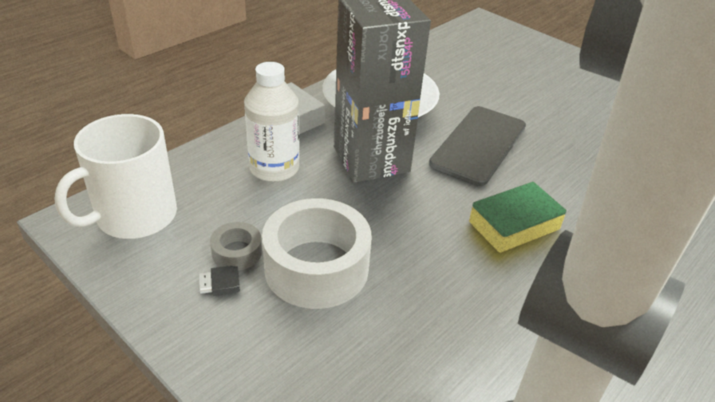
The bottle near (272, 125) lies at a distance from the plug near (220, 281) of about 18.3 centimetres.
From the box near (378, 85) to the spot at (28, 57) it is 218.6 centimetres.
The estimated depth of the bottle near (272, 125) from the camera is 68.9 centimetres.
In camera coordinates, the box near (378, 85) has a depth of 66.8 centimetres.
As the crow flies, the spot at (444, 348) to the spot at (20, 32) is 256.8 centimetres.
